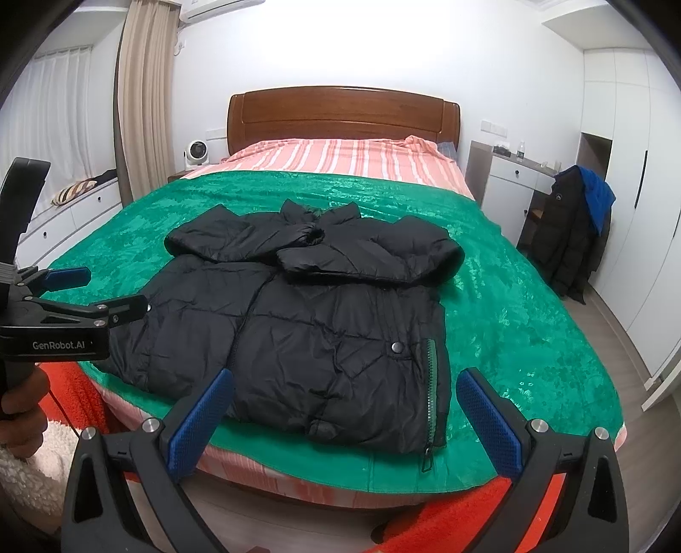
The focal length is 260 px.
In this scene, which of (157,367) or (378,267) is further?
(378,267)

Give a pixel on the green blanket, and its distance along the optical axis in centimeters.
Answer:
(511, 314), 39.8 centimeters

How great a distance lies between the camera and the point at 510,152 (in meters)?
1.584

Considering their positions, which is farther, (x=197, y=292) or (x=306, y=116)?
(x=306, y=116)

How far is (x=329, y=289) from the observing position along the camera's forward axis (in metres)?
0.353

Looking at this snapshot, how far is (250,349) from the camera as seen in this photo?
26.7 centimetres

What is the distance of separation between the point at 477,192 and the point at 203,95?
250.1cm

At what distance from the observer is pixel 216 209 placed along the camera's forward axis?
55.7cm

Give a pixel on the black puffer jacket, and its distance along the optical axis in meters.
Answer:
(307, 323), 0.302 meters

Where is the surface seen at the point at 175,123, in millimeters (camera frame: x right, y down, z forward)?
(-1676, -1629, 1808)

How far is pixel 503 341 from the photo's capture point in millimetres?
347

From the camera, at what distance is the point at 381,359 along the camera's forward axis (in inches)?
10.70

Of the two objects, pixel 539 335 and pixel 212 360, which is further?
pixel 539 335

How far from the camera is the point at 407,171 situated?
1.462 metres

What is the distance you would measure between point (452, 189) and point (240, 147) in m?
1.734

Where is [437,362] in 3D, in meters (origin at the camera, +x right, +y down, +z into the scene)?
(0.102, 0.082, 0.269)

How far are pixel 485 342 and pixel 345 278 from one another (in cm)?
23.1

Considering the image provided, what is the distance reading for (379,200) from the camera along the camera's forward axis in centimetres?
89.8

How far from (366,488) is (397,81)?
226.0 centimetres
